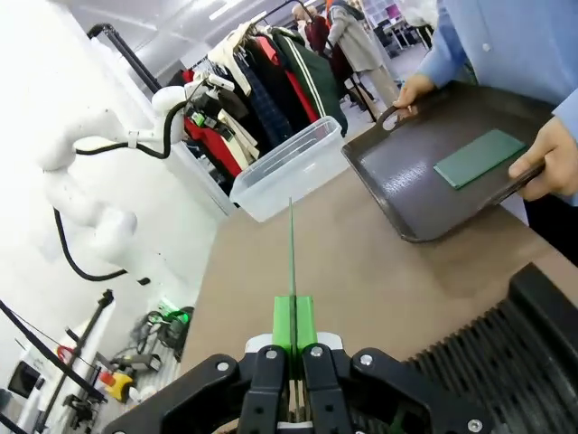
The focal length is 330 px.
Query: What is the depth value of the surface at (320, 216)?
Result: Roughly 27.0 inches
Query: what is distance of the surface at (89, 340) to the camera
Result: Roughly 42.3 inches
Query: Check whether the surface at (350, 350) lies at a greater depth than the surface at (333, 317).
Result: Nope
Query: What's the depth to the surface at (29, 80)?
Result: Roughly 60.0 inches
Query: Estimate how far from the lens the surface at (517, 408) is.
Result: Roughly 7.0 inches
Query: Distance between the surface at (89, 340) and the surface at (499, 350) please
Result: Roughly 52.8 inches
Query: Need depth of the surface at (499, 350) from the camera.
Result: Roughly 9.3 inches
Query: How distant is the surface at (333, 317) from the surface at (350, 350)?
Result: Roughly 2.7 inches
